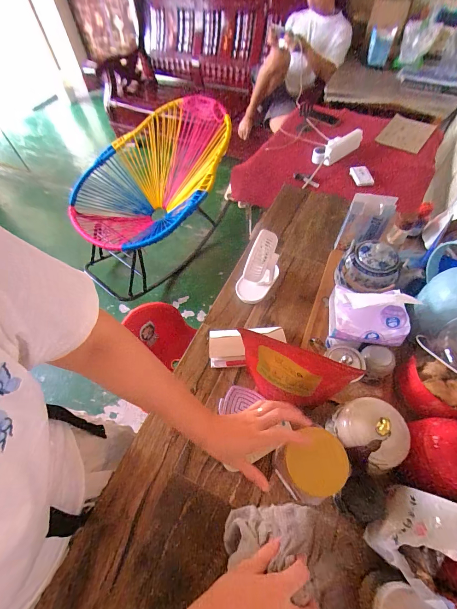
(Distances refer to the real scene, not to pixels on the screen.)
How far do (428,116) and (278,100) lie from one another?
0.853 meters

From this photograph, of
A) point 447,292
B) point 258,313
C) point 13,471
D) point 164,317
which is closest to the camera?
point 13,471

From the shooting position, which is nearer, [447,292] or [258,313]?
[447,292]

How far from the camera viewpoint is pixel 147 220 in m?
1.634

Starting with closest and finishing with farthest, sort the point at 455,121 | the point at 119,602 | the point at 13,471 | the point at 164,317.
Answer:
the point at 13,471 → the point at 119,602 → the point at 164,317 → the point at 455,121

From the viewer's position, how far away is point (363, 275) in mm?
654

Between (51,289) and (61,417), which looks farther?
(61,417)

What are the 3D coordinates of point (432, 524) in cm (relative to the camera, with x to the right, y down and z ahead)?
(26.5, 28.6, 37.1)

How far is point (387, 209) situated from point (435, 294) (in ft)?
0.731

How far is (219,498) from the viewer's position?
1.718ft

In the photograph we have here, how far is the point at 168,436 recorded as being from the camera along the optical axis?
585mm

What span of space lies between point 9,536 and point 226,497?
0.365 metres

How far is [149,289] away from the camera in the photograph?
5.390 ft

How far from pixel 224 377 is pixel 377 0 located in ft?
6.993

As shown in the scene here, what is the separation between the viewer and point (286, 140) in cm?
133.4

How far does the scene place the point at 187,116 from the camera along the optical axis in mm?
1689

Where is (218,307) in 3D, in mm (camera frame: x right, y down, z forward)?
(-25, 8, 732)

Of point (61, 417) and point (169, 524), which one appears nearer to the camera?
point (61, 417)

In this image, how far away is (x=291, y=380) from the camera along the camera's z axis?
46.6 centimetres

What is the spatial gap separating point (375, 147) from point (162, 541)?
1516 millimetres

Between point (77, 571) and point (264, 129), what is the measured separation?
233.1 centimetres

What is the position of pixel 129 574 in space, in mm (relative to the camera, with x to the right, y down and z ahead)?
(-164, 447, 473)

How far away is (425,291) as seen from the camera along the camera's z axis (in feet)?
1.959
